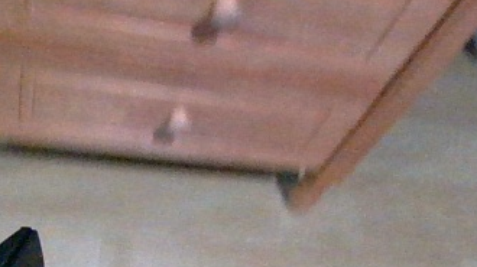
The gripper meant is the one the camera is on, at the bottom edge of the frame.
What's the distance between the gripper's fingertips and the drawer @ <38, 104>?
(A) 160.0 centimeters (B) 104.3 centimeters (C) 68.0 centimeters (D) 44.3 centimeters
D
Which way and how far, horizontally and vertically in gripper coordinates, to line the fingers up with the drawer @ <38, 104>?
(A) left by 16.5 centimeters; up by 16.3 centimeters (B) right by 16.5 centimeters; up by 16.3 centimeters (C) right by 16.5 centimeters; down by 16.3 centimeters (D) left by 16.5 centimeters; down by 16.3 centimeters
D
